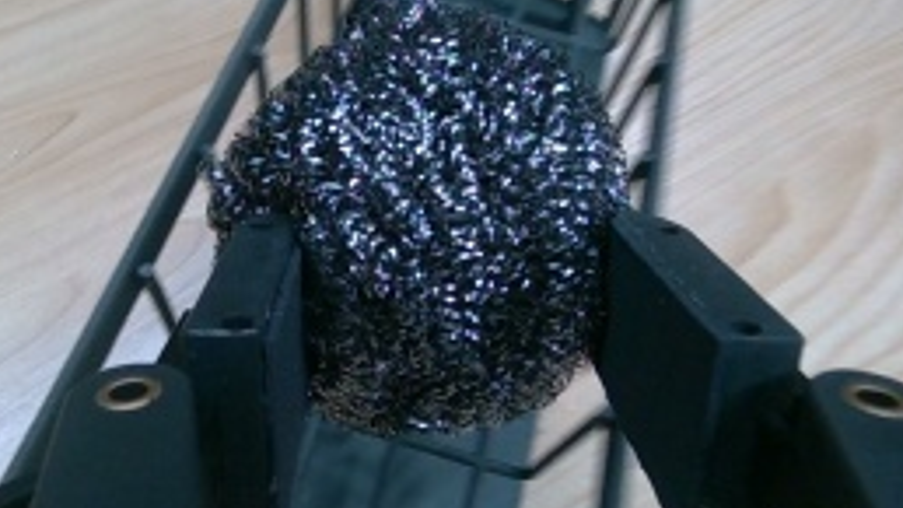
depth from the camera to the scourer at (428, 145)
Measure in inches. 3.7 inches
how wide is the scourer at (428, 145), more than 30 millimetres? yes
